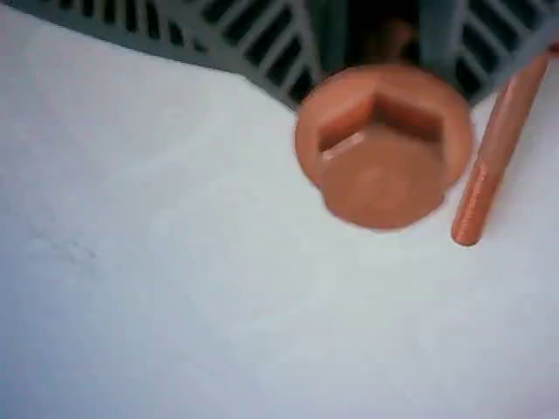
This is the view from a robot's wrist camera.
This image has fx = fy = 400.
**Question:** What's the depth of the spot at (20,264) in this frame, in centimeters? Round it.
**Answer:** Close to 20 centimeters.

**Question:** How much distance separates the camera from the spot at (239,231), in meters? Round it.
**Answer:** The camera is 0.23 meters from the spot at (239,231).

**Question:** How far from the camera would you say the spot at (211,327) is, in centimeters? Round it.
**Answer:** Looks like 21 centimeters.

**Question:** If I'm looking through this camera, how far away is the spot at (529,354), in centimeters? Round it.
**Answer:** That's 25 centimeters.

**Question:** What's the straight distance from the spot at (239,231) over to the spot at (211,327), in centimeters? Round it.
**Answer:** Best guess: 6 centimeters.

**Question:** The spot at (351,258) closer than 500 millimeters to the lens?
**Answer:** Yep.

